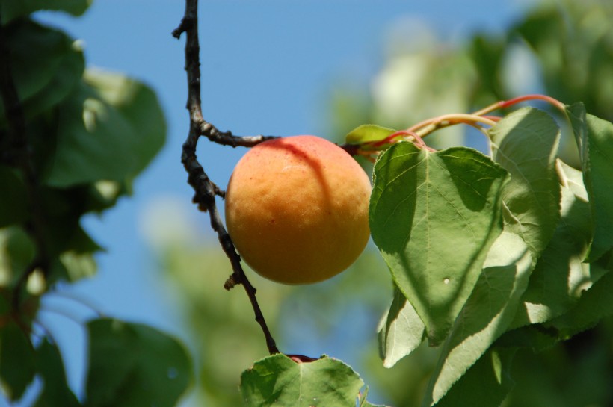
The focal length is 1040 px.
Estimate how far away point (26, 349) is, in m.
0.45
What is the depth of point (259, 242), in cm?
33.9
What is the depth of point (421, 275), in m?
0.30
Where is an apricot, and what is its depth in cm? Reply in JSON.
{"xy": [298, 209], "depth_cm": 33.5}
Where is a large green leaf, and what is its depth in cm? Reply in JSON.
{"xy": [436, 225], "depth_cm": 30.9}
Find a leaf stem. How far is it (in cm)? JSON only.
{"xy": [519, 101], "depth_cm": 36.7}
